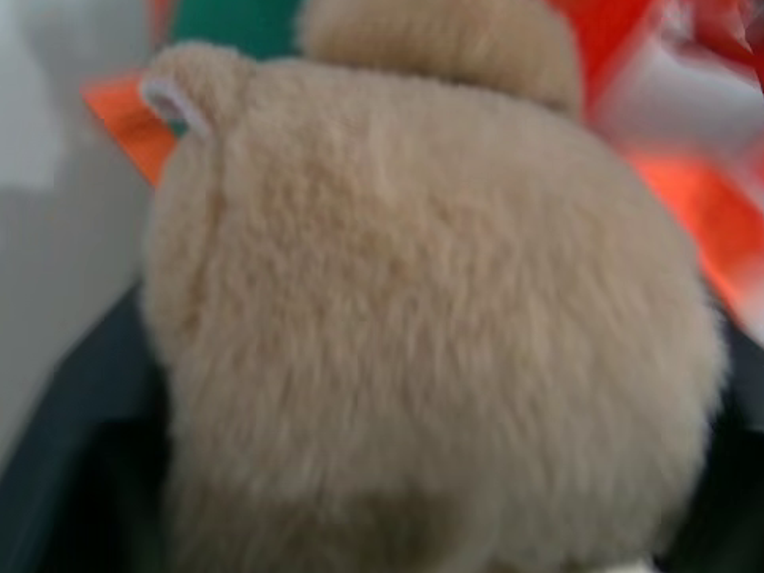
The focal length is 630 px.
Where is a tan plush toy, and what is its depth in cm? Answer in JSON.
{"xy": [421, 290], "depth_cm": 5.6}
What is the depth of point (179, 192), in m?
0.065
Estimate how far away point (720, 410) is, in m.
0.063
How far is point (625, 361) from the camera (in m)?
0.057
